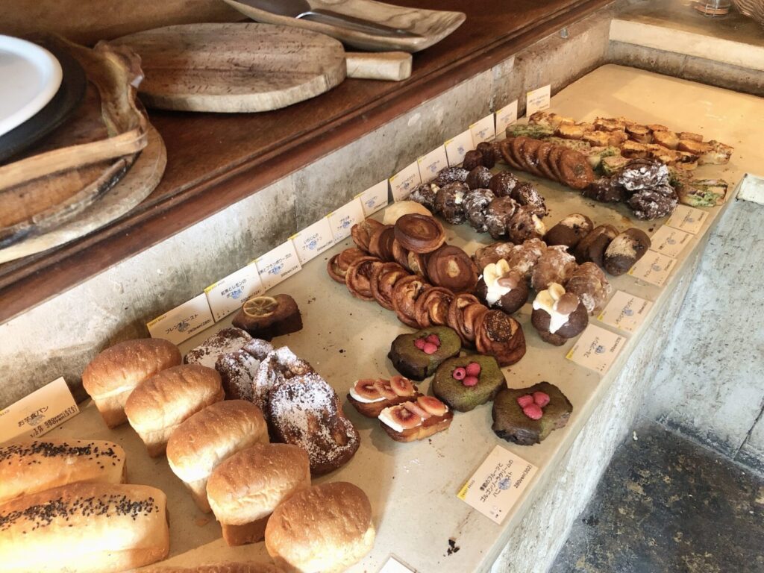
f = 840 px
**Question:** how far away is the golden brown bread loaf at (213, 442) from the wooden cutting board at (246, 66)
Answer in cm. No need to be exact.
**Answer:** 51 centimeters

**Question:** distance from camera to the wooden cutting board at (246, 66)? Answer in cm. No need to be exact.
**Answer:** 110 centimeters

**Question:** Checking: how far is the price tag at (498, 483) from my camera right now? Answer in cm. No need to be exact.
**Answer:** 95 centimeters

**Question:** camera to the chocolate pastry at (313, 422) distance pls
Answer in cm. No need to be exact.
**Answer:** 96 centimeters

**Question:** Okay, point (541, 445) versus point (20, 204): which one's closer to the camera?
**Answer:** Point (20, 204)

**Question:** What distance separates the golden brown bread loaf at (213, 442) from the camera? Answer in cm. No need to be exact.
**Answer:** 87 centimeters

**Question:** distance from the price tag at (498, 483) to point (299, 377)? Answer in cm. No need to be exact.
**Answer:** 26 centimeters

